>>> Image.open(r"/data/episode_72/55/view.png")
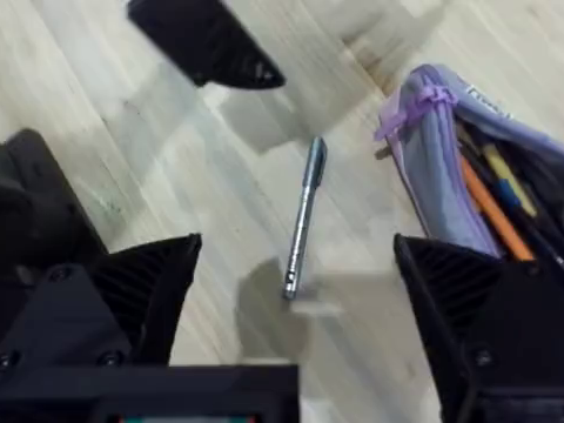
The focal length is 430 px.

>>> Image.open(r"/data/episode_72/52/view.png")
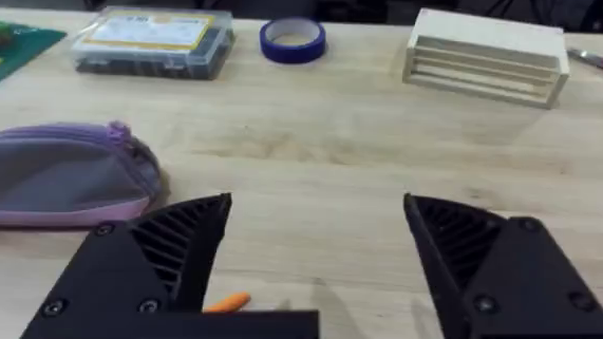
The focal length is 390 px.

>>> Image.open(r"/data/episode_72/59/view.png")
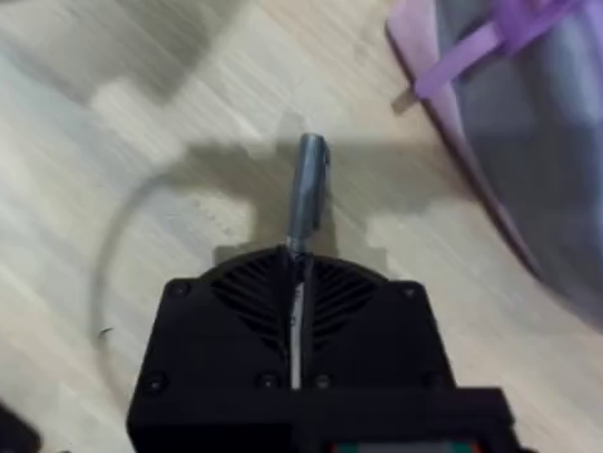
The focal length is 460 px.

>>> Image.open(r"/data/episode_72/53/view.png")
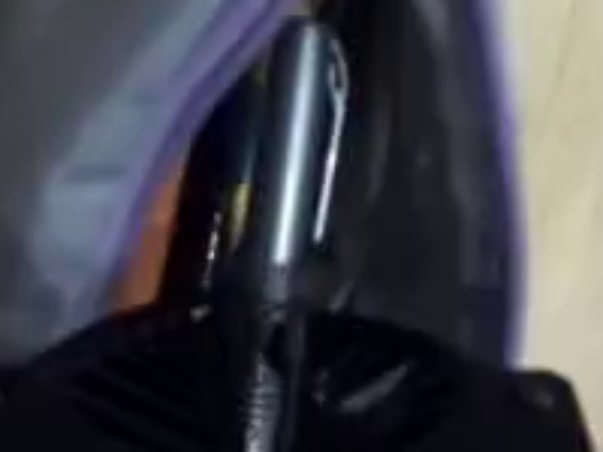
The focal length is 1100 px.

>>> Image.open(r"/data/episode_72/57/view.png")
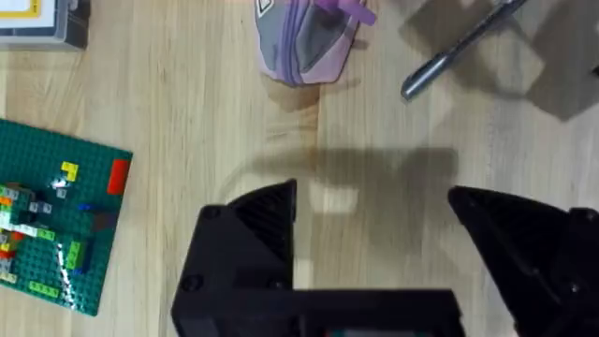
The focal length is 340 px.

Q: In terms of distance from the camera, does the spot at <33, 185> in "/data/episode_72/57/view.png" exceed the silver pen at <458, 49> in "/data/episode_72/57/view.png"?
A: Yep.
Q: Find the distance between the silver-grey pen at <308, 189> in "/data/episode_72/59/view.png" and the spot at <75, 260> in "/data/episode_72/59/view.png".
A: roughly 0.127 metres
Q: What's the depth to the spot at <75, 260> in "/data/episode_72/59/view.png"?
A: Looks like 0.231 metres.
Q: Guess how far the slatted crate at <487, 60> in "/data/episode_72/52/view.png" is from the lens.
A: Depth: 0.475 metres.
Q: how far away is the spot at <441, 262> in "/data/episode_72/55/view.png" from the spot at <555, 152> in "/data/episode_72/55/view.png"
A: I'd say 0.159 metres.
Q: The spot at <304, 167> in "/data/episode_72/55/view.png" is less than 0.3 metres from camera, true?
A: Nope.
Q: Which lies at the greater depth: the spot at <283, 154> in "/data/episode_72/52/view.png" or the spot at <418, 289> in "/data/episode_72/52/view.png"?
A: The farther one is the spot at <283, 154> in "/data/episode_72/52/view.png".
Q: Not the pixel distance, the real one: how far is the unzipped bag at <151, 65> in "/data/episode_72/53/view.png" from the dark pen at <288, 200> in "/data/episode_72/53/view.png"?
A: Estimated: 0.035 metres.
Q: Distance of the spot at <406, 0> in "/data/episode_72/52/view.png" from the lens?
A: 2.377 metres.
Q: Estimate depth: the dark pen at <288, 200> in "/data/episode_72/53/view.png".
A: Approximately 0.198 metres.
